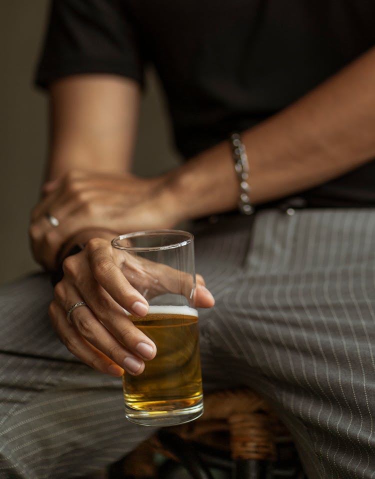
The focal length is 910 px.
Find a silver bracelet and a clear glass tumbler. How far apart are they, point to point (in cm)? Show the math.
Silver bracelet: pixel (242, 173), depth ≈ 81.7 cm
Clear glass tumbler: pixel (164, 327), depth ≈ 59.7 cm
Offset in the image plane ≈ 13.4 cm
Depth offset = 81.7 - 59.7 = 22.0 cm
Distance = sqrt(offset in the image plane^2 + depth offset^2) = sqrt(13.4^2 + 22.0^2) = 25.8 cm
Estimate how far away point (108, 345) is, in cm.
60.9
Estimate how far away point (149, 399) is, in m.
0.607
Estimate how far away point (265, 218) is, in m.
0.810
